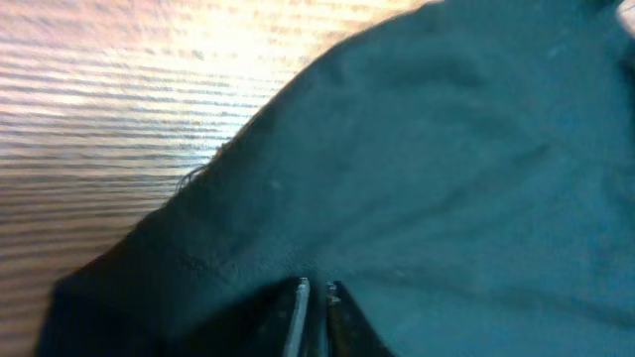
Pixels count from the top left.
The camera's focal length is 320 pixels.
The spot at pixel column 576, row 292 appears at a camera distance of 17.2 cm.
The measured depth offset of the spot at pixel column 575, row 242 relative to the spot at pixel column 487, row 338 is 2.9 cm.
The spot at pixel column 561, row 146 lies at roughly 18.6 cm from the camera.
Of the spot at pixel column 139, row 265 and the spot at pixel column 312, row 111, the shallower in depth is the spot at pixel column 139, row 265.
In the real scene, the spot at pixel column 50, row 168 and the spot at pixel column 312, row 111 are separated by 8.5 cm, point to point.
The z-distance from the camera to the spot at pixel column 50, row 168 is 9.0 cm.
